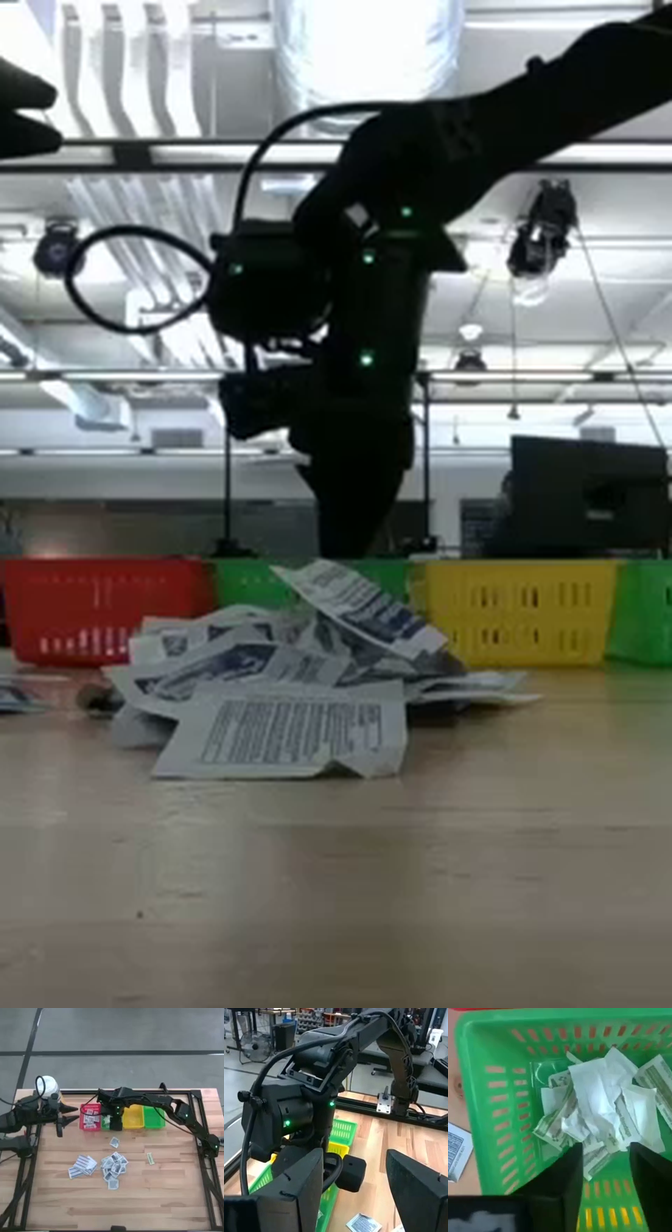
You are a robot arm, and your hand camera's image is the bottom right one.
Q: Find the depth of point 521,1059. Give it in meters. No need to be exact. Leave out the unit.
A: 0.13
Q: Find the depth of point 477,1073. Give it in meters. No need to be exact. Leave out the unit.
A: 0.09
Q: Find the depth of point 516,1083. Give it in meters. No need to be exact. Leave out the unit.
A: 0.12
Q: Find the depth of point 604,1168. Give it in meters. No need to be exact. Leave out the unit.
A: 0.15
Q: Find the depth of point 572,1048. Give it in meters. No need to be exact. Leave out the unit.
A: 0.12
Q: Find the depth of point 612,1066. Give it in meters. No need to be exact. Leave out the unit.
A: 0.12
